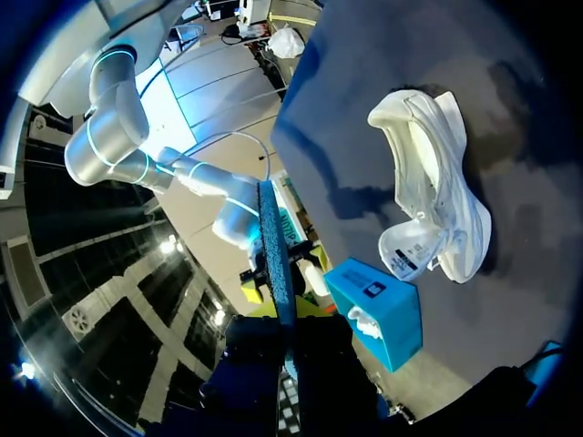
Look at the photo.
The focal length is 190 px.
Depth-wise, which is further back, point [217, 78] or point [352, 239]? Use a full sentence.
Comparing how far point [217, 78] and point [352, 239] are from the camera, the farther is point [217, 78].
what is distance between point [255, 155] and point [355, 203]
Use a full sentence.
The actual distance between point [255, 155] and point [355, 203] is close to 178.7 centimetres.
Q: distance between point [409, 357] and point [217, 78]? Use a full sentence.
Taking depth into account, point [409, 357] and point [217, 78] are 289.3 centimetres apart.
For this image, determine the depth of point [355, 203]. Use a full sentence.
The camera is separated from point [355, 203] by 51.8 centimetres.
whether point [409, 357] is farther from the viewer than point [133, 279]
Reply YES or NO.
NO
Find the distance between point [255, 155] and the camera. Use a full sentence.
In this image, the depth of point [255, 155] is roughly 205.4 centimetres.
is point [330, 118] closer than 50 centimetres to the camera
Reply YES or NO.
YES
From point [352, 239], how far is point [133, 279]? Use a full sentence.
As the crow flies, point [352, 239] to point [133, 279] is 547.7 centimetres.
